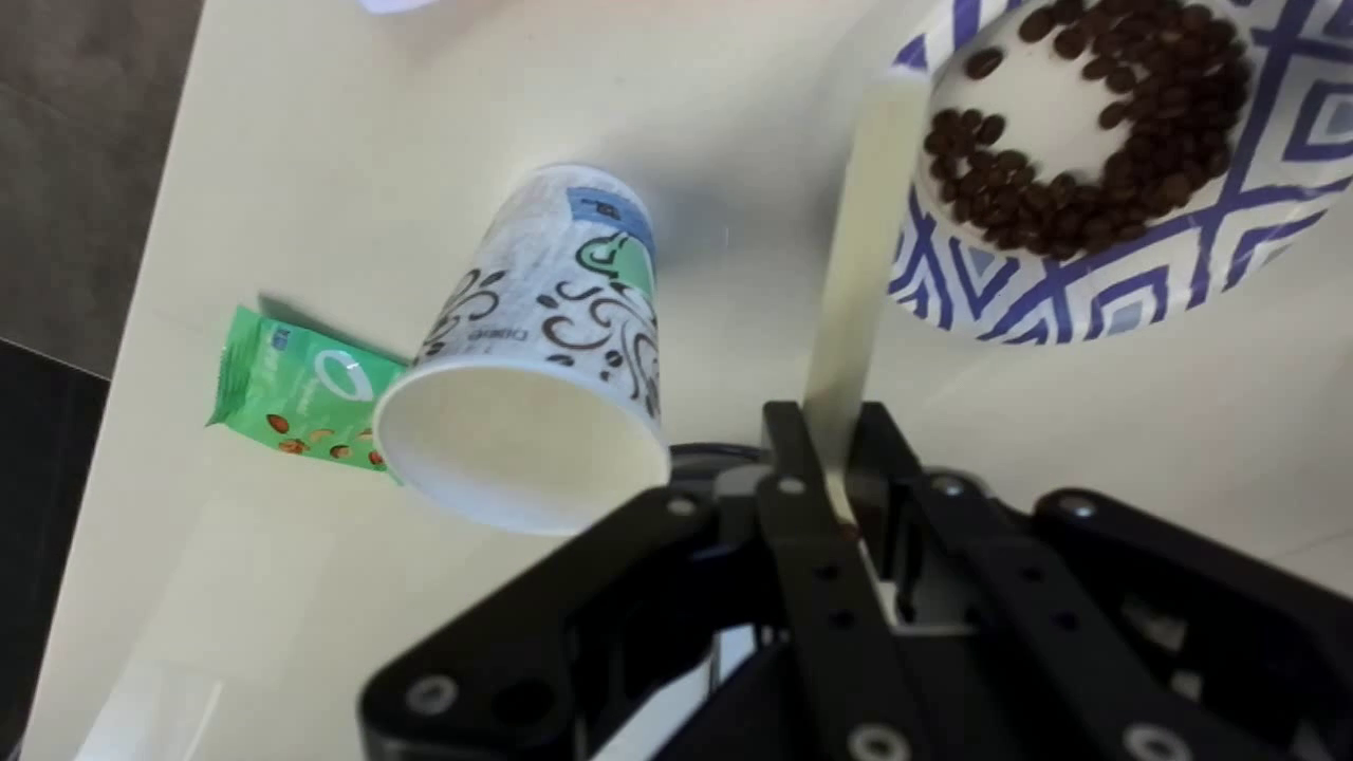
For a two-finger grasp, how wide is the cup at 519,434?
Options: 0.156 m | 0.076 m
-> 0.076 m
